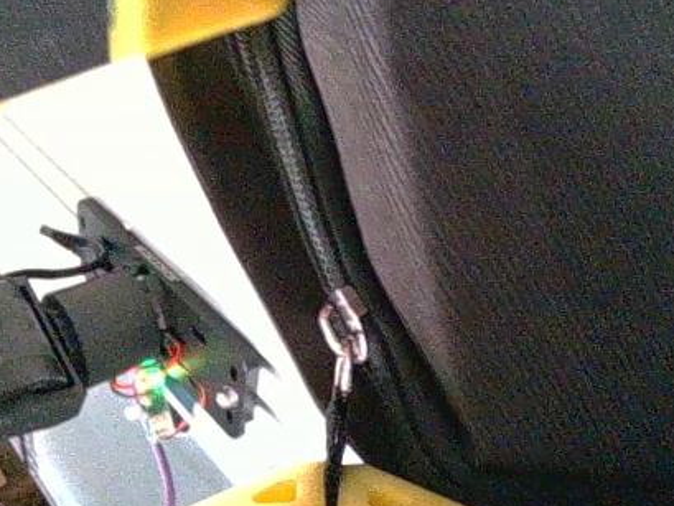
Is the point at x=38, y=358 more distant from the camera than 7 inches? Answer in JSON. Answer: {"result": true}
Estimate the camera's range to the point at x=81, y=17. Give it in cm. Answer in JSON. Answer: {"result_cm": 8.2}
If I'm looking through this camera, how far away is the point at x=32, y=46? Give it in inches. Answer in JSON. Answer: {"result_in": 3.2}
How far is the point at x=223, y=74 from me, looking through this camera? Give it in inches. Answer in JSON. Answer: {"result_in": 4.1}
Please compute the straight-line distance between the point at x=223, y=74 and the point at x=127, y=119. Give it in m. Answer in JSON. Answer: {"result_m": 0.299}
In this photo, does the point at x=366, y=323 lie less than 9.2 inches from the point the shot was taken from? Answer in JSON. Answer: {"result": true}
